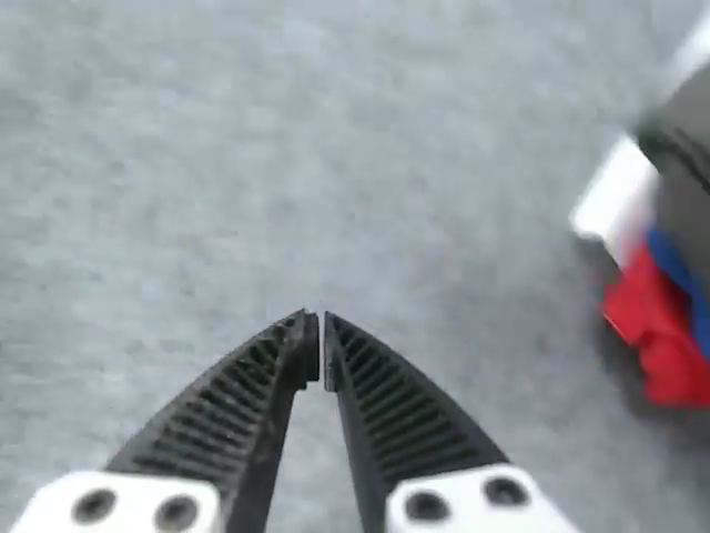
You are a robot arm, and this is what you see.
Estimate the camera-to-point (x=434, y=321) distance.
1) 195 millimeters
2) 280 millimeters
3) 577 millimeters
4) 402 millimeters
1)

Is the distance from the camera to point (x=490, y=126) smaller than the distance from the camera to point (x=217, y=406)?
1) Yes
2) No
2)

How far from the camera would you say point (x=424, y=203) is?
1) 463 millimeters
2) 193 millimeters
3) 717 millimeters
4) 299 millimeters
2)

